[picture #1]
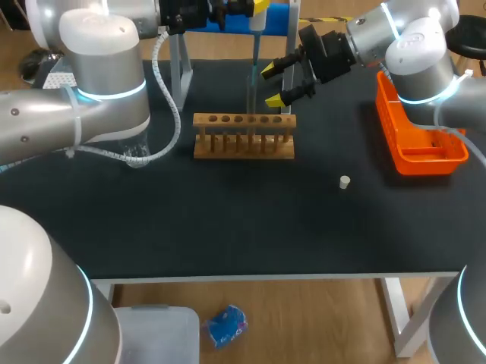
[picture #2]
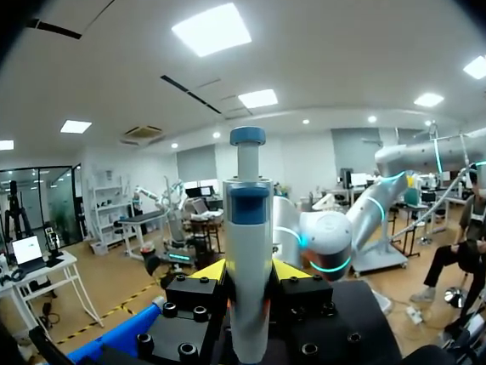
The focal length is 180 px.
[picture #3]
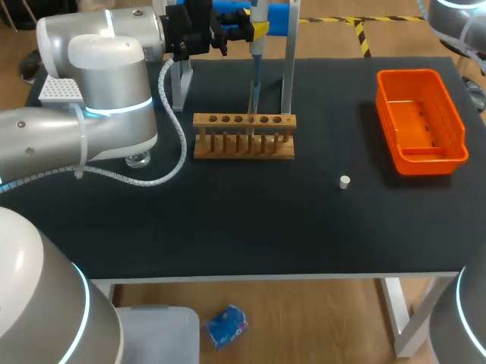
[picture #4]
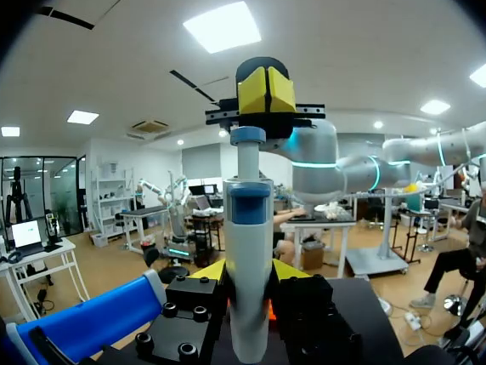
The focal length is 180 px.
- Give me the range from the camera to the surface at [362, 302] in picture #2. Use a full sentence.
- Relative to the camera, the surface at [362, 302] in picture #2 sits at a depth of 0.42m.
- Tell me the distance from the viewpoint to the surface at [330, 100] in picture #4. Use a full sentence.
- The surface at [330, 100] in picture #4 appears at a camera distance of 2.88m.
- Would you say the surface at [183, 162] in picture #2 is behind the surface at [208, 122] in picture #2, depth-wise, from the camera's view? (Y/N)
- Y
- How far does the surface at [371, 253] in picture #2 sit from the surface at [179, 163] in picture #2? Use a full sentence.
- Measured point to point, the surface at [179, 163] in picture #2 and the surface at [371, 253] in picture #2 are 6.26m apart.
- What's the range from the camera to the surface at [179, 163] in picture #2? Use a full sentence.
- The image puts the surface at [179, 163] in picture #2 at a depth of 6.33m.
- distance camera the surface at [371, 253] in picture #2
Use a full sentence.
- The surface at [371, 253] in picture #2 is at a depth of 1.84m.
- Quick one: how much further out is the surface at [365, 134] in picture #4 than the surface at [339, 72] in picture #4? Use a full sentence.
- Relative to the surface at [339, 72] in picture #4, the surface at [365, 134] in picture #4 is further back by 2.54m.
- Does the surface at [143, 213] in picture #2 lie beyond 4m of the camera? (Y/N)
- Y
